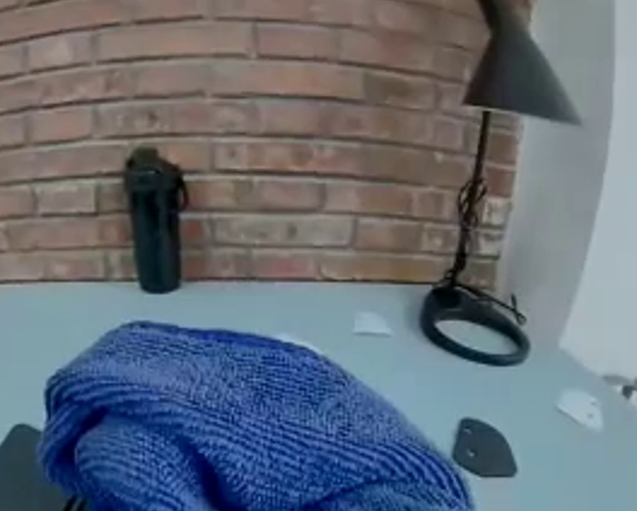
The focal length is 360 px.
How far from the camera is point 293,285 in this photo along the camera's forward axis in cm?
60.9

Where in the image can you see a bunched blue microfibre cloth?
[249, 495]

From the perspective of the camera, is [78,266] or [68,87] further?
[78,266]

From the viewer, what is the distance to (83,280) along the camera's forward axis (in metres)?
0.550

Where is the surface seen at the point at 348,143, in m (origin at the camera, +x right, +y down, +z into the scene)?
(0.051, -0.180, 0.599)

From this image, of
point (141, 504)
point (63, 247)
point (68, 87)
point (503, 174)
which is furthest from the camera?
point (503, 174)

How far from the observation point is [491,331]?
20.03 inches

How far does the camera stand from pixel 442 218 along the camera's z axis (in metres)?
0.665

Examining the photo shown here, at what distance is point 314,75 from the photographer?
0.562 m

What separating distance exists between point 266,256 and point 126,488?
565 mm

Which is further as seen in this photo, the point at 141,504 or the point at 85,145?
the point at 85,145

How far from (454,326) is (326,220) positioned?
0.860 ft

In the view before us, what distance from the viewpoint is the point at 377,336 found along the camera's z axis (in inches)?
18.15

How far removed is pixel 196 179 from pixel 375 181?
29.1 centimetres

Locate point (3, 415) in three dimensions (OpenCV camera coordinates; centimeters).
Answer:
(-27.6, 13.5, 22.4)

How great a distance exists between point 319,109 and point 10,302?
1.903 feet

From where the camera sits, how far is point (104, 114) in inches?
19.74

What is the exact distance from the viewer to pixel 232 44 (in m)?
0.524
